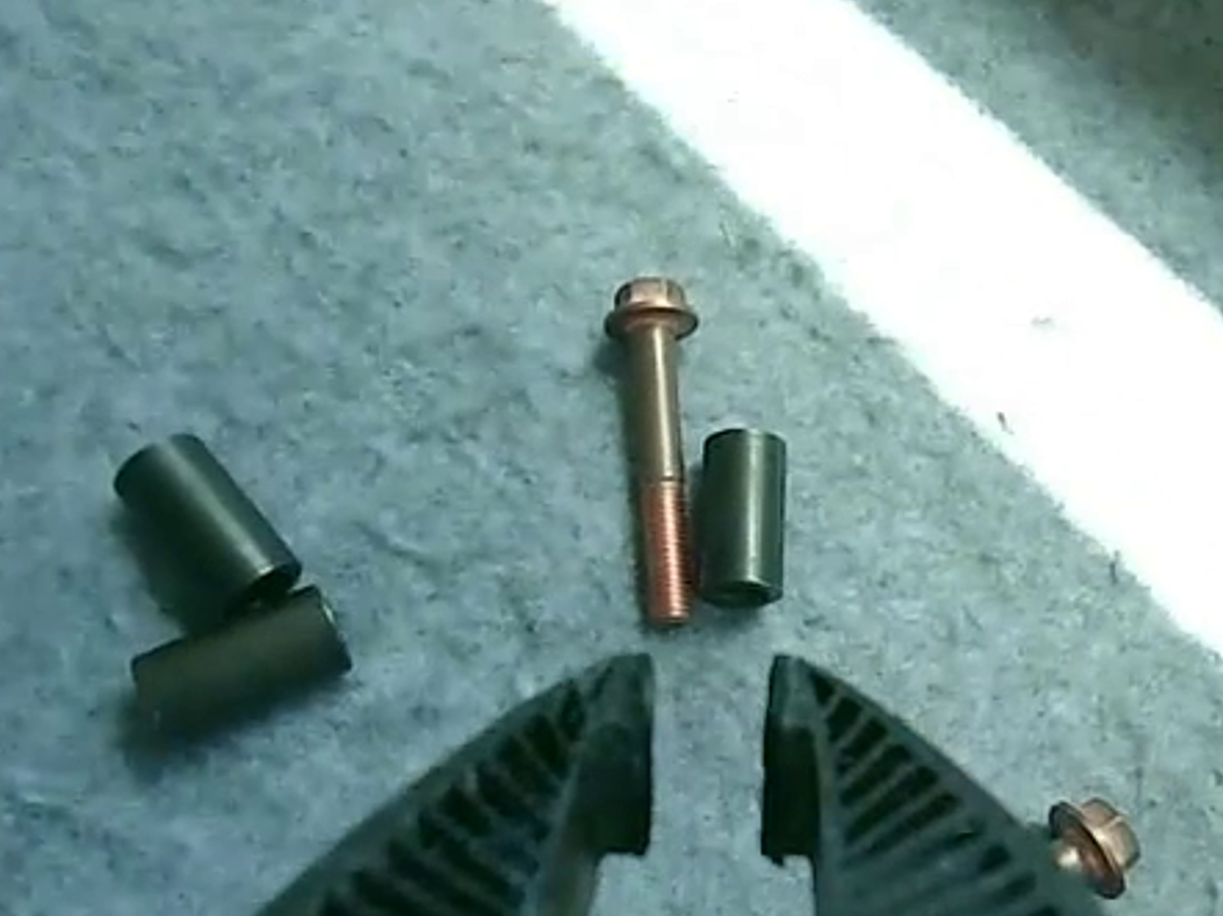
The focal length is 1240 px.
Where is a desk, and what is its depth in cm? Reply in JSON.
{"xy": [167, 123], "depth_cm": 27.6}
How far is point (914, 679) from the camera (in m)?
0.264
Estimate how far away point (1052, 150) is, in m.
0.330
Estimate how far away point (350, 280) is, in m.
0.272
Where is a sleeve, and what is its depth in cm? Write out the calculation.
Location: (740, 521)
Edges: (736, 604), (741, 430)
Span in pixels = √((741 − 736)² + (604 − 430)²) = 174 px
Actual span ≈ 3.6 cm
Depth = focal length × actual span / span in pixels = 1240 × 3.6 / 174 = 25.7 cm
